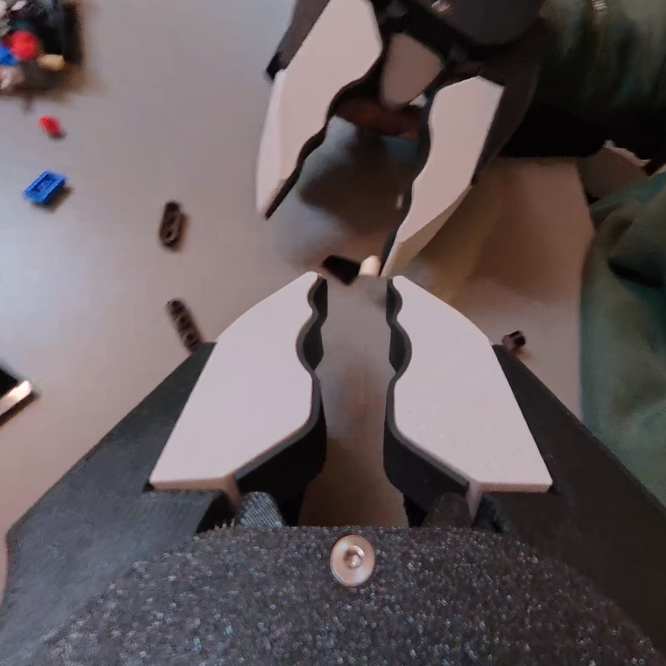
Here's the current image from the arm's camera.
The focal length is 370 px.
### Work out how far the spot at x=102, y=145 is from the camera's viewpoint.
18.4 cm.

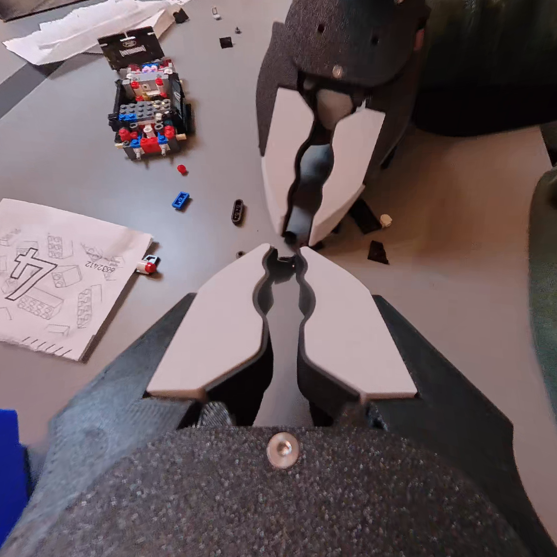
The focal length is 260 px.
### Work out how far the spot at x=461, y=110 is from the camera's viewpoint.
24.5 cm.

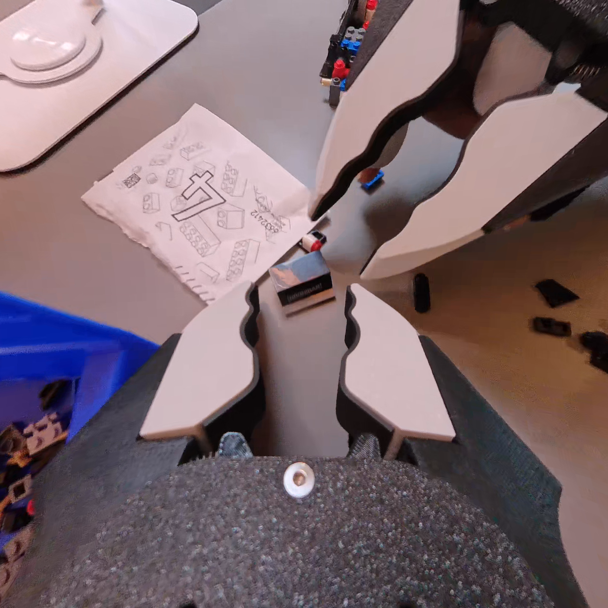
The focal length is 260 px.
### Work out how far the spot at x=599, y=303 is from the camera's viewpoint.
14.7 cm.

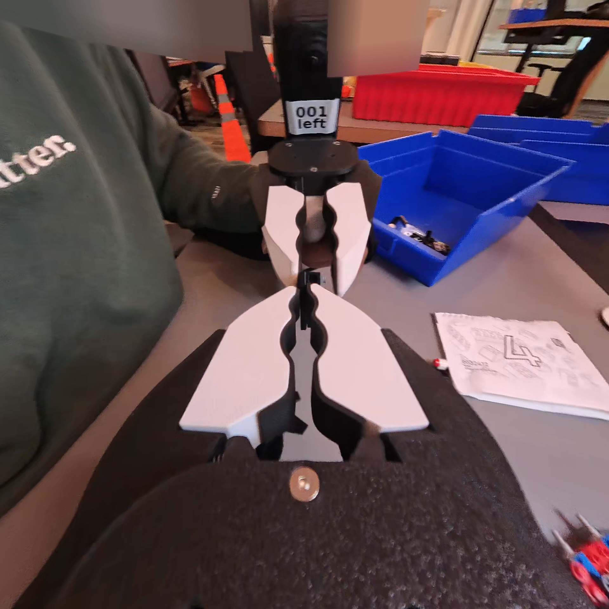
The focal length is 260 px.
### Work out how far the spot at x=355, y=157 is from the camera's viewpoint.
20.0 cm.

